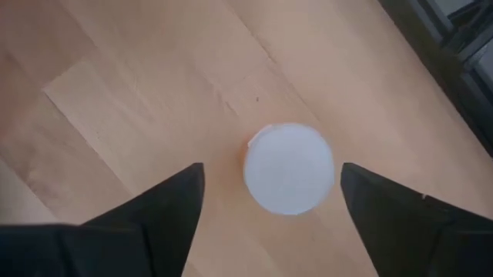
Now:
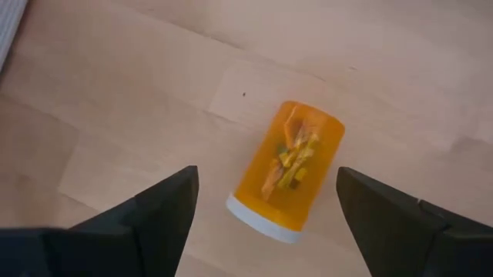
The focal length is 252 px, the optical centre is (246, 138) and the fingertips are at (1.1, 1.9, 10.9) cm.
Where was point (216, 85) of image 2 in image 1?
[239, 78]
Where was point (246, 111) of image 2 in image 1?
[252, 114]
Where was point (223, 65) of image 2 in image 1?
[254, 66]
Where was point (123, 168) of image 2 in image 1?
[118, 102]
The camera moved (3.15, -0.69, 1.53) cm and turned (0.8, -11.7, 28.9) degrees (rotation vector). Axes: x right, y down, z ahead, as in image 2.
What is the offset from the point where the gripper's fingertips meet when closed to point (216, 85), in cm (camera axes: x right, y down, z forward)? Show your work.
Match in image 1: (239, 78)
Lens distortion: small
Corrected for the turn = (239, 78) rotated by (-0.8, 11.7, -28.9) degrees = (261, 80)
Shift in x = 261 - 216 = 45 px
Pixels from centre = 261 - 246 = 15 px
Depth = (focal length * move right - pixels from centre * move ahead) / shift = (252 * 3.15 - 15 * 1.53) / 45 = (793.8 - 22.95) / 45 = 770.85 / 45 = 17.1 cm
Right of the camera = (x - centre x) * depth / focal length = (216 - 246) * 17.1 / 252 = -2.0 cm
Down from the camera = (y - centre y) * depth / focal length = (85 - 138) * 17.1 / 252 = -3.6 cm
From the fingertips = (right, down, depth) - fingertips = (-2.0, -3.6, 17.1) - (1.1, 1.9, 10.9) = (-3.1, -5.5, 6.2) cm
Is that point where the fingertips would close? no
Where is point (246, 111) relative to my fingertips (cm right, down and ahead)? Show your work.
Match in image 1: (252, 114)
Lens distortion: small
Corrected for the turn = (252, 114) rotated by (-0.8, 11.7, -28.9) degrees = (290, 104)
Shift in x = 290 - 246 = 44 px
Pixels from centre = 290 - 246 = 44 px
Depth = (focal length * move right - pixels from centre * move ahead) / shift = (252 * 3.15 - 44 * 1.53) / 44 = (793.8 - 67.32) / 44 = 726.48 / 44 = 16.5 cm
Right of the camera = (x - centre x) * depth / focal length = (246 - 246) * 16.5 / 252 = 0.0 cm
Down from the camera = (y - centre y) * depth / focal length = (111 - 138) * 16.5 / 252 = -1.8 cm
From the fingertips = (right, down, depth) - fingertips = (0.0, -1.8, 16.5) - (1.1, 1.9, 10.9) = (-1.1, -3.7, 5.6) cm
Is that point where the fingertips would close? no
